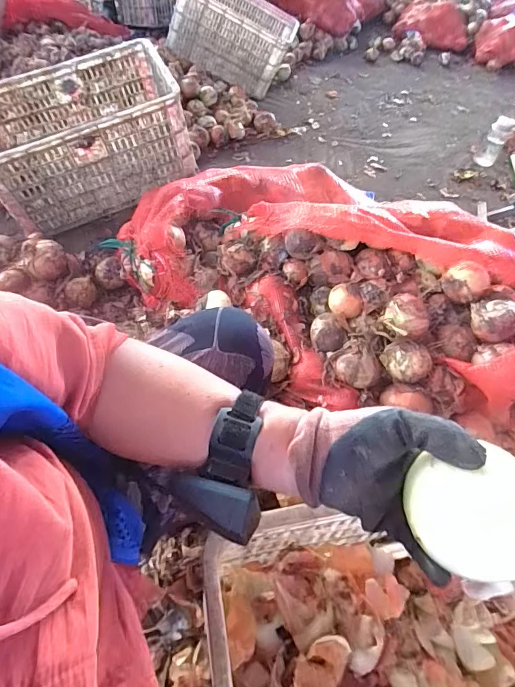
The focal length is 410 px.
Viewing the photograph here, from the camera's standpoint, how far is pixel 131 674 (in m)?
0.30

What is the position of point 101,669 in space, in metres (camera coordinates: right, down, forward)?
(-0.098, 0.199, 0.291)

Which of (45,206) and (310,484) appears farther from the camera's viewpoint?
(45,206)

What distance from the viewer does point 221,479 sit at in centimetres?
34.3

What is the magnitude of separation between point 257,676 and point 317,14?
250.6 centimetres

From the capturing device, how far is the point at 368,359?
78.3cm

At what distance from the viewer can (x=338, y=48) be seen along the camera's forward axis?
6.475 feet

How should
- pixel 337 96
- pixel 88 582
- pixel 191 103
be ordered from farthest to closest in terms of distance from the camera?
pixel 337 96 → pixel 191 103 → pixel 88 582

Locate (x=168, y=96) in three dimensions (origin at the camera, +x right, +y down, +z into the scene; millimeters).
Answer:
(-211, -587, 888)

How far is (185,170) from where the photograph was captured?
1.08m

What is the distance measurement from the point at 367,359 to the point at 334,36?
205.1 centimetres

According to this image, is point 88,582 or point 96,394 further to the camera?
point 96,394

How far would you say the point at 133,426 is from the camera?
35.9cm

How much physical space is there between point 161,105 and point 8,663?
3.273 feet

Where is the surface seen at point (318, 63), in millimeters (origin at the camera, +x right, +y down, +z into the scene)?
(309, -1425, 1902)

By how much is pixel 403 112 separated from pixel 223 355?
5.987ft

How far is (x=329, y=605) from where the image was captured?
572 mm

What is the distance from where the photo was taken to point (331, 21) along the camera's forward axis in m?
1.92

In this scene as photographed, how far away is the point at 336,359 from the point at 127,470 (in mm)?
480

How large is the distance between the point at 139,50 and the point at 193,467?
1.15 m

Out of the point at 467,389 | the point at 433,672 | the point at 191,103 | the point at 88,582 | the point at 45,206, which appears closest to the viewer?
the point at 88,582

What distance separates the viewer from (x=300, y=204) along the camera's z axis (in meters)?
0.85

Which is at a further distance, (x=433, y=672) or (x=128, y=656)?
(x=433, y=672)
